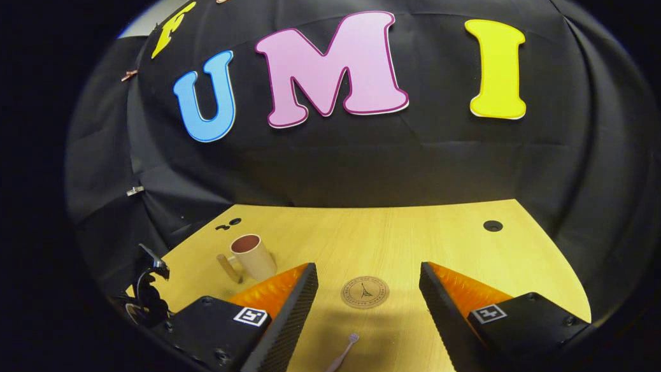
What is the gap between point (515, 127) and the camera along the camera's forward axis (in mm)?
339

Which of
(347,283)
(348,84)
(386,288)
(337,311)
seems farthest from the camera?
(348,84)

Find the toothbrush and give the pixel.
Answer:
(333, 365)

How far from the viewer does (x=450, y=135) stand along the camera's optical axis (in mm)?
420

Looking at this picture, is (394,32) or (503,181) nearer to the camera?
(394,32)

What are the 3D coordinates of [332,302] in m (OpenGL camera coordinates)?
(-0.004, -0.247, -0.327)

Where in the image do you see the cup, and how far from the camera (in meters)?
(251, 257), 0.389 meters

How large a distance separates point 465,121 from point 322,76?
366 mm

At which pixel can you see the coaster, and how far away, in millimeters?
[365, 292], 335 millimeters

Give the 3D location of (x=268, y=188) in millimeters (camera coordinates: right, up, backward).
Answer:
(-220, -13, -699)

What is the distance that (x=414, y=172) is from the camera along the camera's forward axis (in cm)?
51.0

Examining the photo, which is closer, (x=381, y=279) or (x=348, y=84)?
(x=381, y=279)

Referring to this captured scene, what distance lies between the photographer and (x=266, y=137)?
558 mm

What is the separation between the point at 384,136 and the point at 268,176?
39.6 cm

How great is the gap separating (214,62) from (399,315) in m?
0.84

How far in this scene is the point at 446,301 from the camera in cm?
8.1

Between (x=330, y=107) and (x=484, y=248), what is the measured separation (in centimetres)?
52.1

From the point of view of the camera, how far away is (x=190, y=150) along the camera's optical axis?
66.3 cm

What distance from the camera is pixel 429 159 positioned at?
0.47 meters

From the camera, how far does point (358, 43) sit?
1.178 feet
